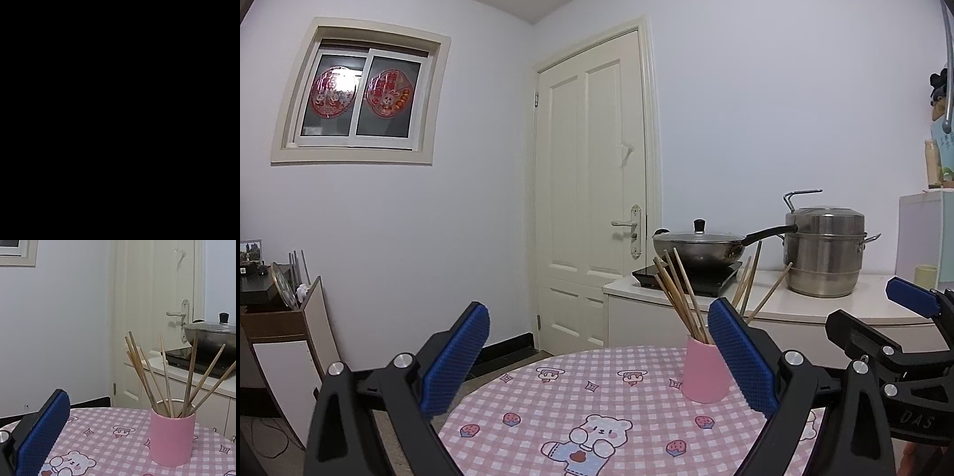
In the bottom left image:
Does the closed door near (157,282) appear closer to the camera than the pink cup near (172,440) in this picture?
no
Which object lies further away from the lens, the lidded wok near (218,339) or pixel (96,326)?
Pixel (96,326) lies farther out.
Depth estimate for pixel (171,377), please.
Somewhere near 71.1 cm.
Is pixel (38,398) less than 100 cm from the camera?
no
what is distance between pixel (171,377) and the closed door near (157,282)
Around 87.2 cm, point to point.
